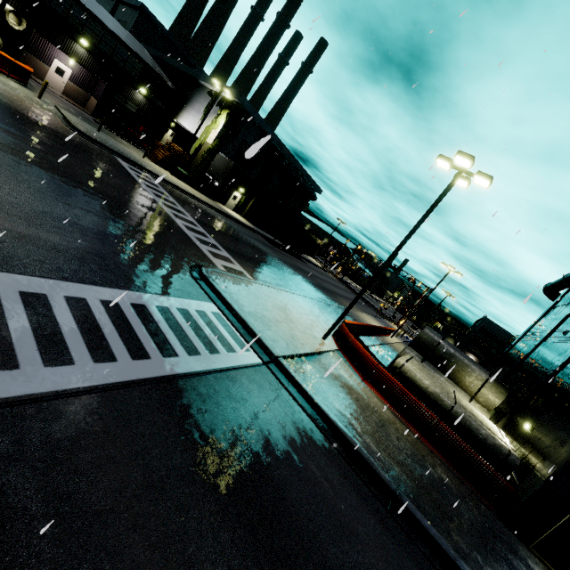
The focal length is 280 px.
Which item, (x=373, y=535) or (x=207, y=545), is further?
(x=373, y=535)

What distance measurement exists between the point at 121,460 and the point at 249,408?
120 inches

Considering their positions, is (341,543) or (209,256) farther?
(209,256)

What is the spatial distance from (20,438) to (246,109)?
33.0 meters

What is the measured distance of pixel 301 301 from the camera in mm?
18312

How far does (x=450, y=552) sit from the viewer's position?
6.28m

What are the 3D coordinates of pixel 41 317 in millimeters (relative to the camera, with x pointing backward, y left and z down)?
(-4996, 4270, 570)

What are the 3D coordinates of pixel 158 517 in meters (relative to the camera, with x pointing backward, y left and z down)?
(-3.61, 1.60, 2.94)

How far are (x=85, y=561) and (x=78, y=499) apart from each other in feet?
2.02

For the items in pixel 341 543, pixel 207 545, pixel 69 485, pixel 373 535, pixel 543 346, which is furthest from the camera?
pixel 543 346

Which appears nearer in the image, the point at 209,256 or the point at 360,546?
the point at 360,546

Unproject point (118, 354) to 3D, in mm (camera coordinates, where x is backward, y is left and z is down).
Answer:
(-5418, 3158, 1312)

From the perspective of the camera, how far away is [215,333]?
8.42 m

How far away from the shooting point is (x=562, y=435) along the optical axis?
1097cm

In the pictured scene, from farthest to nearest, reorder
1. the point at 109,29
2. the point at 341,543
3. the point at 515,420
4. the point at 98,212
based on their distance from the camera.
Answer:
the point at 109,29 > the point at 515,420 > the point at 98,212 > the point at 341,543

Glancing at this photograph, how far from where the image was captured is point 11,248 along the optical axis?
5941 mm

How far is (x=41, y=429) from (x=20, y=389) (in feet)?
2.22

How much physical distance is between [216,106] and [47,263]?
31468 mm

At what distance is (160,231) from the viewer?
13.1m

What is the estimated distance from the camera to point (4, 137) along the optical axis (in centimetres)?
1060

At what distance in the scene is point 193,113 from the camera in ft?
108

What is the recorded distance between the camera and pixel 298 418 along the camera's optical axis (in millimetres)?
7469

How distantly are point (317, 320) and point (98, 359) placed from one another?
12898 millimetres
